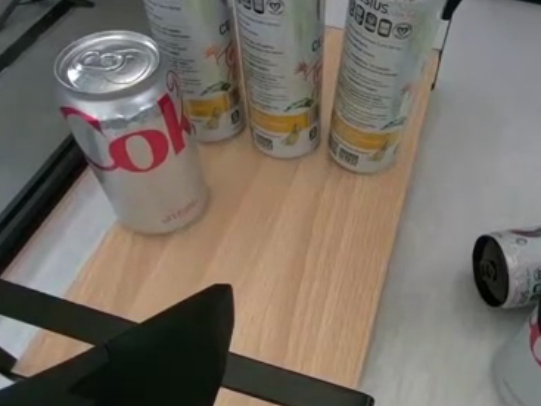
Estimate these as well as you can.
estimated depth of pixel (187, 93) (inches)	14.2
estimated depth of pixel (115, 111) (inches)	10.3
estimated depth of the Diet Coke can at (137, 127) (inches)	10.7
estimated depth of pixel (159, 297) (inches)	12.4
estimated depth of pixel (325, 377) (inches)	10.6
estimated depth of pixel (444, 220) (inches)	15.5
